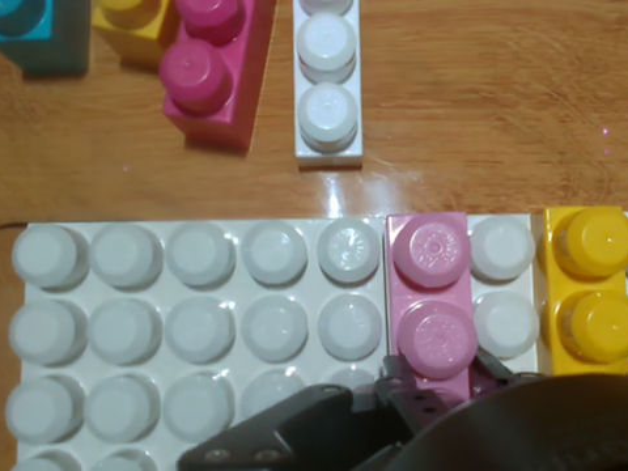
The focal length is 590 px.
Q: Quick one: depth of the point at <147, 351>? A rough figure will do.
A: 25 centimeters
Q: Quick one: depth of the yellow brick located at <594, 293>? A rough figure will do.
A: 22 centimeters
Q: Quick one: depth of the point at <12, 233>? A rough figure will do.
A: 30 centimeters
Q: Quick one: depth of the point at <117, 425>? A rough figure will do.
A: 24 centimeters
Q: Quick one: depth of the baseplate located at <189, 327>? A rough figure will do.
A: 25 centimeters
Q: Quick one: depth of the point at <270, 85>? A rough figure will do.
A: 30 centimeters
